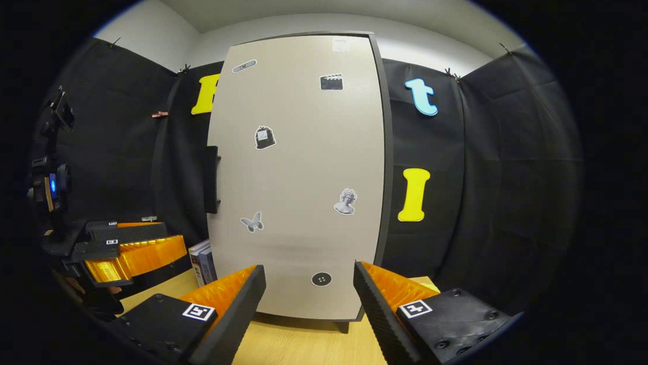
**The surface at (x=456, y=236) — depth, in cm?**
98.4cm, roughly.

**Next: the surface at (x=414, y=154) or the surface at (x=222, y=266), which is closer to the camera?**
The surface at (x=222, y=266) sits closer.

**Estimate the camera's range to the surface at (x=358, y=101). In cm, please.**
35.2cm, roughly.

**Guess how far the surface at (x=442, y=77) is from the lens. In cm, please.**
That's 98.8cm.

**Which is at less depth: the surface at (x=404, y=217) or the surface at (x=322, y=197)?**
The surface at (x=322, y=197) is in front.

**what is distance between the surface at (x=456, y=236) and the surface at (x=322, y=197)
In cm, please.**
~115.6cm

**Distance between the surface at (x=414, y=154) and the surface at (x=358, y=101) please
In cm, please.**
It's about 78.5cm.

